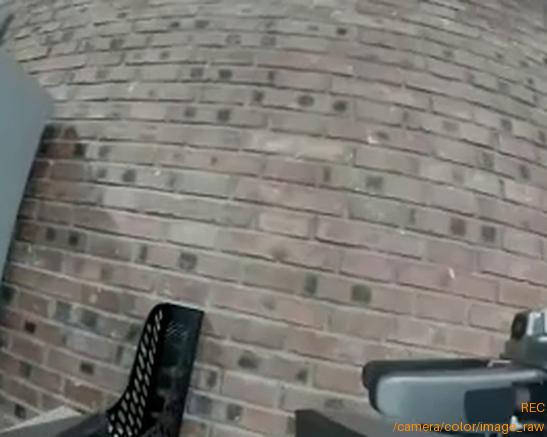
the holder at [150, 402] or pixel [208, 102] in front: The holder at [150, 402].
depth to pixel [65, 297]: 602 mm.
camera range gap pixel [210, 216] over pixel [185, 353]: 88 mm.
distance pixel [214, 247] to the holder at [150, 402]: 358 mm.
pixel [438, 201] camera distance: 679 mm.
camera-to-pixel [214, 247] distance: 642 mm.
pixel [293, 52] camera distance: 772 mm.
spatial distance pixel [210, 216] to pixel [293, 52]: 469 mm.
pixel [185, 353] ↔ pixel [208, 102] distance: 577 mm.
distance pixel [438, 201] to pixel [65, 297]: 869 mm.
